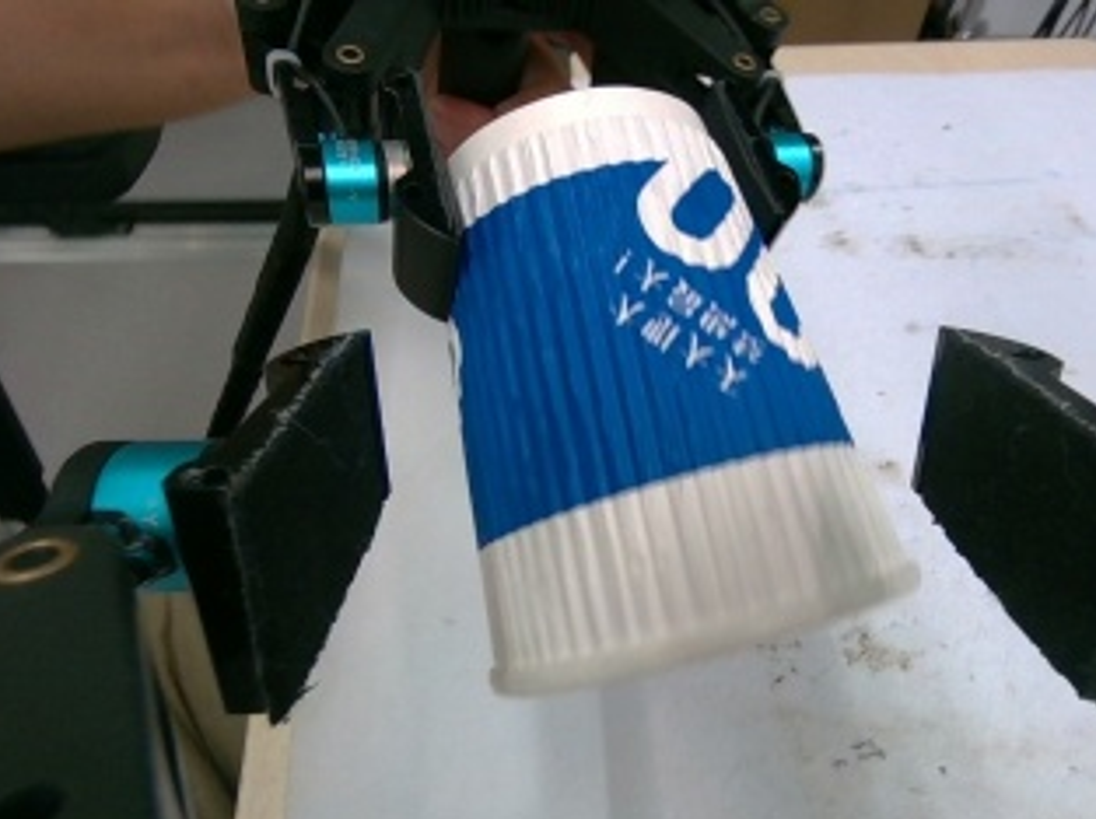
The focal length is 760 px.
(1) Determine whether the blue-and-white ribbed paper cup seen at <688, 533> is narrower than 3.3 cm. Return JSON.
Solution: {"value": false}
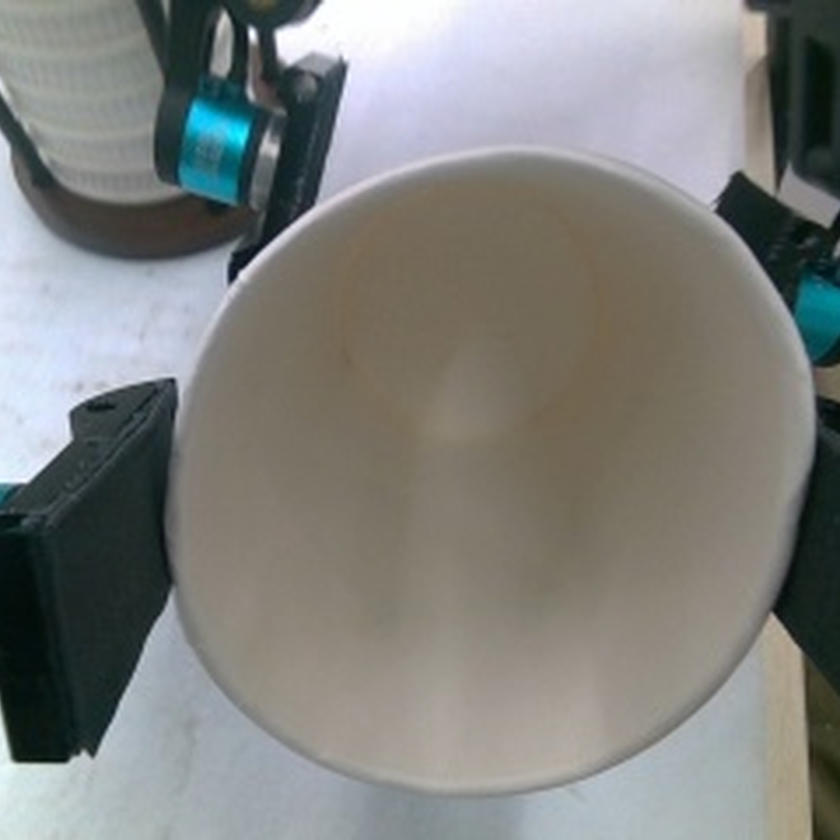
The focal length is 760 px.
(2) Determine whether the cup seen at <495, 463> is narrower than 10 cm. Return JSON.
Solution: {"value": true}
